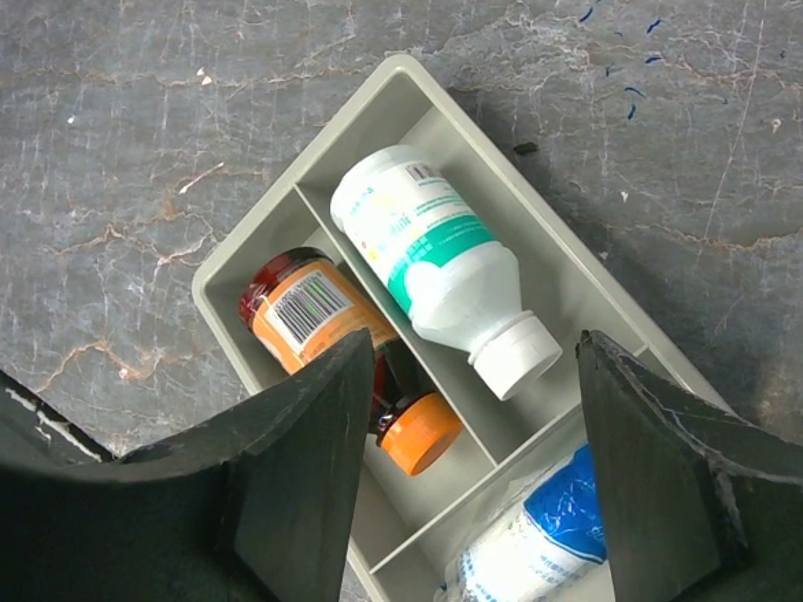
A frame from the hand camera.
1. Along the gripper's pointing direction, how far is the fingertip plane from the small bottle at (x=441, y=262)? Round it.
5 cm
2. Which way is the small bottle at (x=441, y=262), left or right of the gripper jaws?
left
